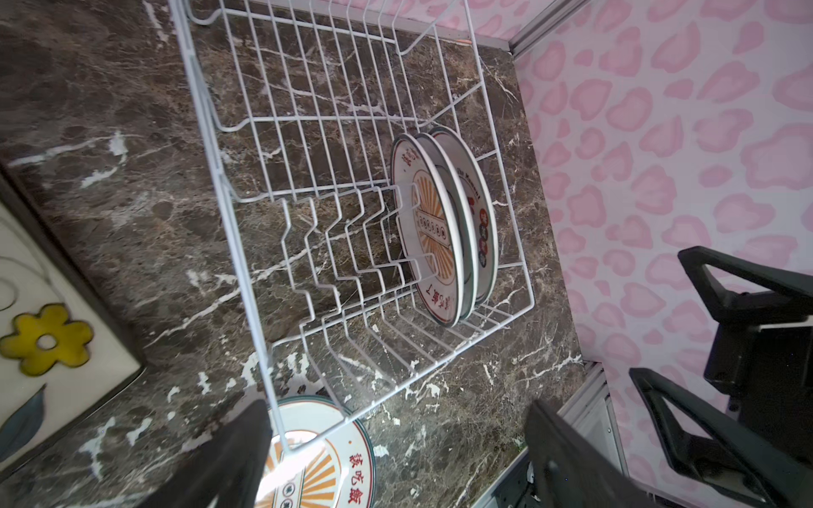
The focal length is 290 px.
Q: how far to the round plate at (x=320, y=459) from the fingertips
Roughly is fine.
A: 29 centimetres
